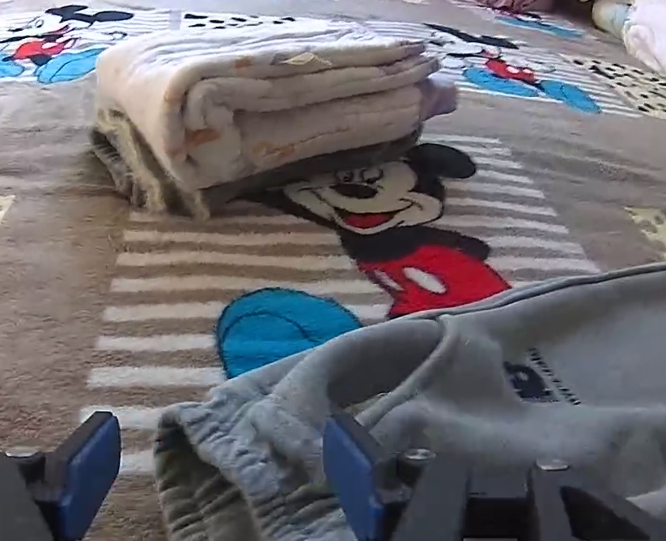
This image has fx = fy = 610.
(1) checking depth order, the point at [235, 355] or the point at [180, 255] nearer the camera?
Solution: The point at [235, 355]
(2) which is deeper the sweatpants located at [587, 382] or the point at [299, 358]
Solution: The sweatpants located at [587, 382]
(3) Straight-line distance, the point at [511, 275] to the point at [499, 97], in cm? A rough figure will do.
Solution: 37 centimeters
